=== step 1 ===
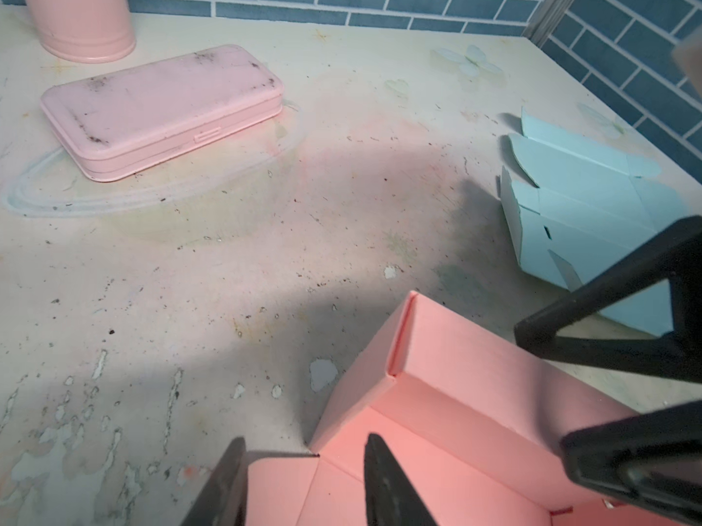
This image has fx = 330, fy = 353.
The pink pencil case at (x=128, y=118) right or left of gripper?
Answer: Left
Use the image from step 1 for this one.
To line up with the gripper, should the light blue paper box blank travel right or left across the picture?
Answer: Left
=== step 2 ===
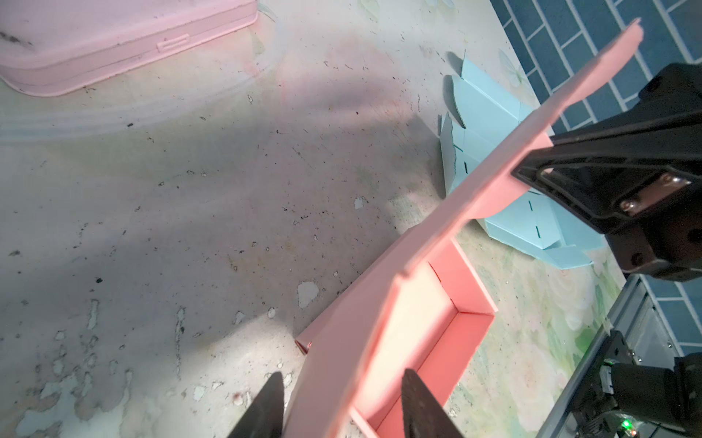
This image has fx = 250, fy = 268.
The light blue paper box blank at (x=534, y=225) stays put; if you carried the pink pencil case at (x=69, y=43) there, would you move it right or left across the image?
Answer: Right
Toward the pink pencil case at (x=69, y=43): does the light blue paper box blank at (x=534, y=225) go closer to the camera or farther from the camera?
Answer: Closer
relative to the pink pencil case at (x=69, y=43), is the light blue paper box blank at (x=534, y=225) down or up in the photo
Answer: Down
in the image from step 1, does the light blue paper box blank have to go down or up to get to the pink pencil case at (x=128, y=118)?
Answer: Up
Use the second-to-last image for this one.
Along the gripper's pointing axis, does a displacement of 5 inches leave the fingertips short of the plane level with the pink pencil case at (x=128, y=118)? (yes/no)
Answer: Yes
